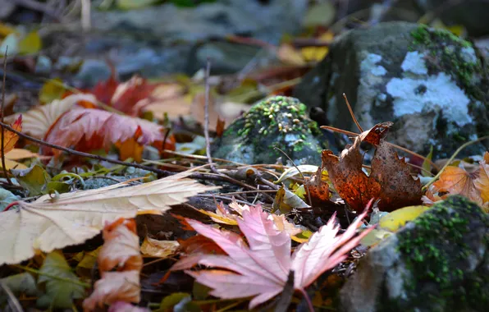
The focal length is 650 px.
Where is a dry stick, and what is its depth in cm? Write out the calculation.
Location: (388, 143)
Opposite edges: (321, 126), (439, 168)
Span in pixels = √((439 - 321)² + (168 - 126)²) = 125 px
True span ≈ 7.3 cm
Depth = focal length × true span / span in pixels = 650 × 7.3 / 125 = 38.0 cm
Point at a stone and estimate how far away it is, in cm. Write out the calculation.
Location: (271, 135)
Opposite edges: (212, 143), (321, 130)
Span in pixels = √((321 - 212)² + (143 - 130)²) = 110 px
True span ≈ 7.6 cm
Depth = focal length × true span / span in pixels = 650 × 7.6 / 110 = 44.9 cm
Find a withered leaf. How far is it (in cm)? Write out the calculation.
Location: (380, 177)
Opposite edges: (323, 150), (420, 198)
Span in pixels = √((420 - 323)² + (198 - 150)²) = 108 px
True span ≈ 5.9 cm
Depth = focal length × true span / span in pixels = 650 × 5.9 / 108 = 35.5 cm
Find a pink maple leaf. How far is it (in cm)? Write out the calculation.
Location: (267, 257)
Opposite edges: (171, 268), (370, 229)
Span in pixels = √((370 - 171)² + (268 - 229)²) = 203 px
True span ≈ 9.6 cm
Depth = focal length × true span / span in pixels = 650 × 9.6 / 203 = 30.7 cm
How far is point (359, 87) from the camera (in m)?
0.483
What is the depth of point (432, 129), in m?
0.470
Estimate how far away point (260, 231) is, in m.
0.325
